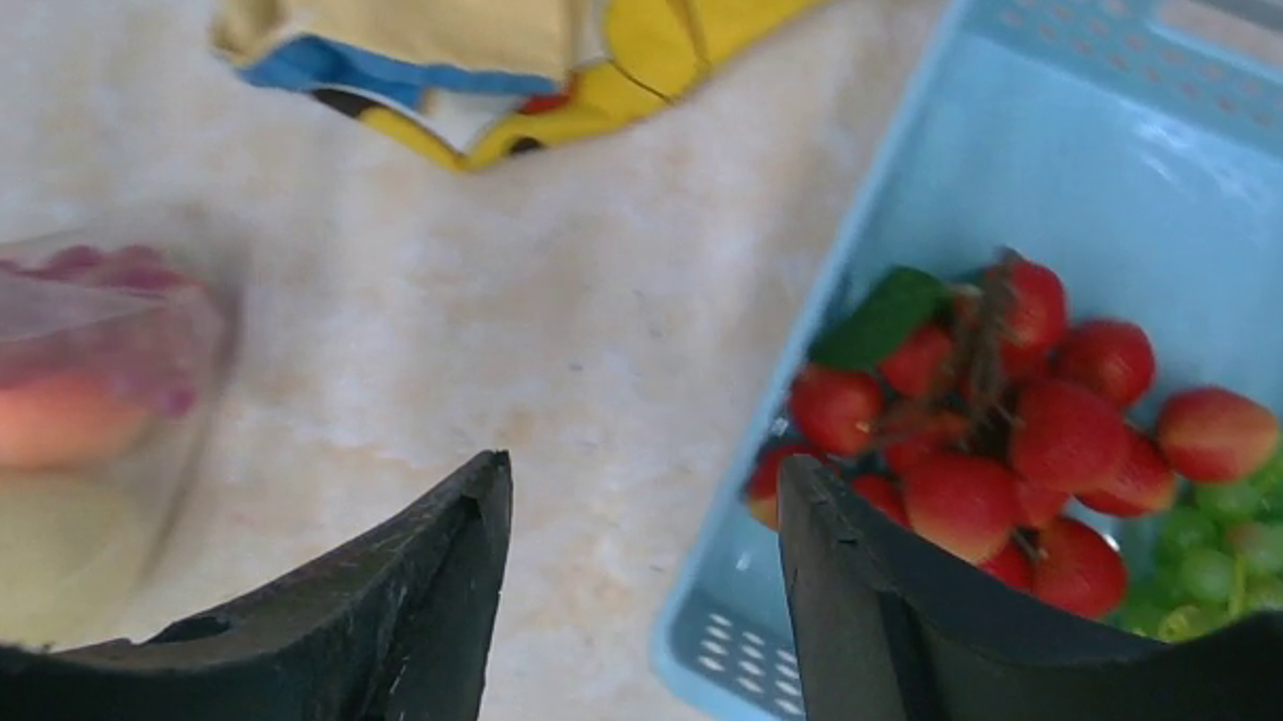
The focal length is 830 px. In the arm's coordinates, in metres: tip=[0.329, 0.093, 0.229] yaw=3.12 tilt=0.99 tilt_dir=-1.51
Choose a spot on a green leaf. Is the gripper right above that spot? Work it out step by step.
Green leaf: at (908, 297)
Spot straight below the gripper: (708, 447)
Offset right in the picture ~ 0.072 m
Offset up in the picture ~ 0.052 m
Picture right, in the arm's axes = (cos(yaw), sin(yaw)) = (cos(3.12), sin(3.12)) = (-1.000, 0.022)
Picture up, in the arm's axes = (-sin(yaw), cos(yaw)) = (-0.022, -1.000)
Move = offset right * picture right + offset up * picture up = 0.072 * (-1.000, 0.022) + 0.052 * (-0.022, -1.000) = (-0.073, -0.050) m
Goal = tip + move = (0.329, 0.093) + (-0.073, -0.050) = (0.256, 0.043) m
Distance to move = sqrt((-0.073)**2 + (-0.050)**2) = 0.088 m
Lined up (within 0.02 m)? 0.088 >= 0.02, so no
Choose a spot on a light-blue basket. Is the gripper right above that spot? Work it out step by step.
Light-blue basket: at (1078, 132)
Spot straight below the gripper: (708, 447)
Offset right in the picture ~ 0.156 m
Offset up in the picture ~ 0.132 m
Picture right, in the arm's axes = (cos(yaw), sin(yaw)) = (cos(3.12), sin(3.12)) = (-1.000, 0.022)
Picture up, in the arm's axes = (-sin(yaw), cos(yaw)) = (-0.022, -1.000)
Move = offset right * picture right + offset up * picture up = 0.156 * (-1.000, 0.022) + 0.132 * (-0.022, -1.000) = (-0.159, -0.129) m
Goal = tip + move = (0.329, 0.093) + (-0.159, -0.129) = (0.170, -0.036) m
Distance to move = sqrt((-0.159)**2 + (-0.129)**2) = 0.205 m
Lined up (within 0.02 m)? 0.205 >= 0.02, so no
